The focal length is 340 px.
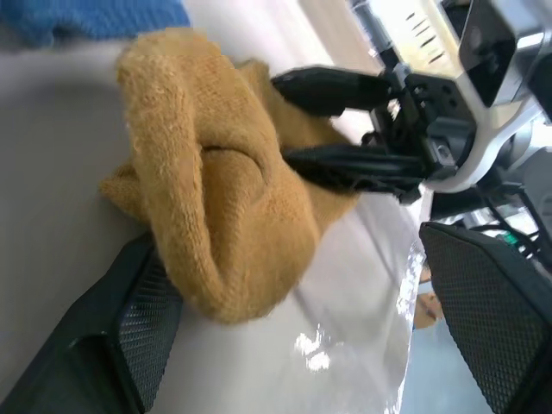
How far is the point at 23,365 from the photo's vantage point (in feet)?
0.217

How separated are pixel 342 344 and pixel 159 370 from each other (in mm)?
99

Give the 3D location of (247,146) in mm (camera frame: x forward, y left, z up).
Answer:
(87, 7, 16)

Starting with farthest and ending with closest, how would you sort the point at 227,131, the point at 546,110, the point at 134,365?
the point at 546,110, the point at 227,131, the point at 134,365

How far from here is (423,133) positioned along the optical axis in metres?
0.169

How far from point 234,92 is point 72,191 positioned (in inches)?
1.93

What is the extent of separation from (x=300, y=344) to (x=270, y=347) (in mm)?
17

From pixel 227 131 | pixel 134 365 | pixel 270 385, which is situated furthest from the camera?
pixel 270 385

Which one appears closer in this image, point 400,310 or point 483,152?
point 483,152

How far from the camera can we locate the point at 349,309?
0.544ft

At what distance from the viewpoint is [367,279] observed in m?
0.191

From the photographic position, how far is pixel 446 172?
171 millimetres

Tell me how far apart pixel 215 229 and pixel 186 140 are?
0.76 inches

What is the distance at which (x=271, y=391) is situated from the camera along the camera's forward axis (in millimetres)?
111

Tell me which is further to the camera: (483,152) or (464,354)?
(483,152)

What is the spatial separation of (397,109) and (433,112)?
0.120 feet

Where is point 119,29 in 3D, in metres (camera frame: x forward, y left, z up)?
(0.115, 0.054, 0.062)

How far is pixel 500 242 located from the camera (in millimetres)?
74

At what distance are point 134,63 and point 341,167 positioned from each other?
4.55 inches

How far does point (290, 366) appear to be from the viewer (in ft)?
0.399

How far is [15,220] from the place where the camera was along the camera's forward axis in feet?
0.247

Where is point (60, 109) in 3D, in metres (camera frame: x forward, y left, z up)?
(0.093, 0.060, 0.028)

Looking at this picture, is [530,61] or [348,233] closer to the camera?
[530,61]
